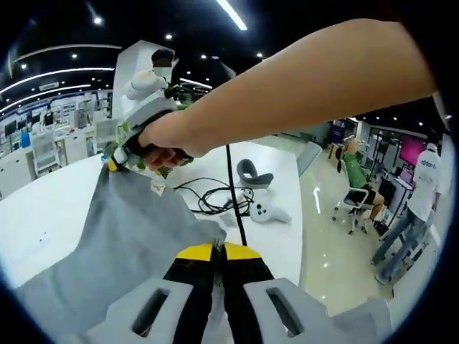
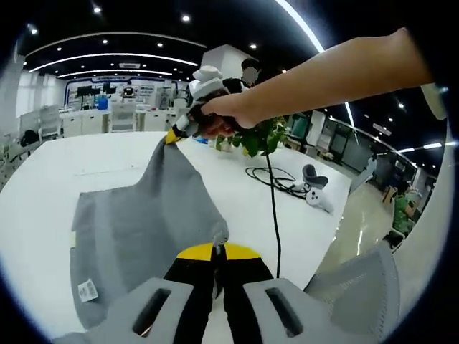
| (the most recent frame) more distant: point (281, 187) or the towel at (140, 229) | point (281, 187) |
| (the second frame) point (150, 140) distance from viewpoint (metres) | 0.83 |
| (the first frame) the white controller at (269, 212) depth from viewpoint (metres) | 0.43 |
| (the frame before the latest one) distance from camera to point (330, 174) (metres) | 3.57 |
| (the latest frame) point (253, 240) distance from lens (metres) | 0.32 |
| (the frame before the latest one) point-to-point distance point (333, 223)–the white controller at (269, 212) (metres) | 2.04 |
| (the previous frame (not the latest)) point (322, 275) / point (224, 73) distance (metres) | 2.43 |
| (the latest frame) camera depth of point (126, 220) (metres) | 0.27 |
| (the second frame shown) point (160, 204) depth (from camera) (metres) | 0.32 |
